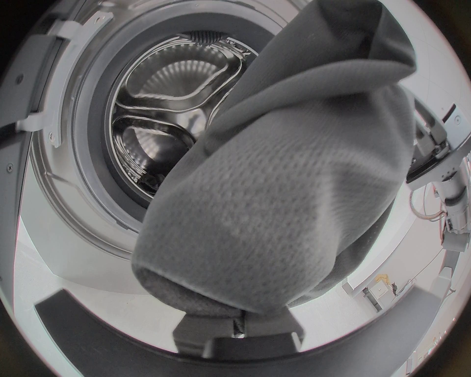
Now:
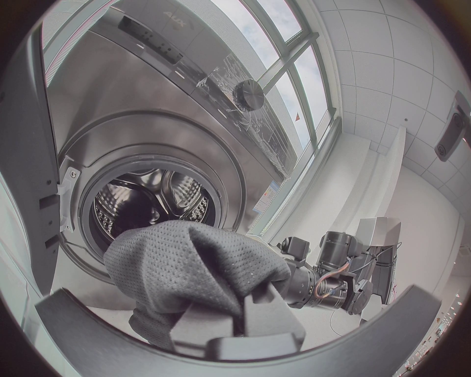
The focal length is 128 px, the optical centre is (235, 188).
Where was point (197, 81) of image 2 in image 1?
out of view
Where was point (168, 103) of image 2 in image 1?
out of view
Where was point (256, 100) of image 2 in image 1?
out of view
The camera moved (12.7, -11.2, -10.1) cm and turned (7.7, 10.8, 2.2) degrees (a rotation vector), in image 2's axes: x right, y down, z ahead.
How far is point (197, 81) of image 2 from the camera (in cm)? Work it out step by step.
Same point in image 1: out of view, so can't triangulate
Estimated depth ≈ 15.0 cm
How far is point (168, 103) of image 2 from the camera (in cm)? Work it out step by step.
Same point in image 1: out of view, so can't triangulate
Estimated depth ≈ 14.7 cm
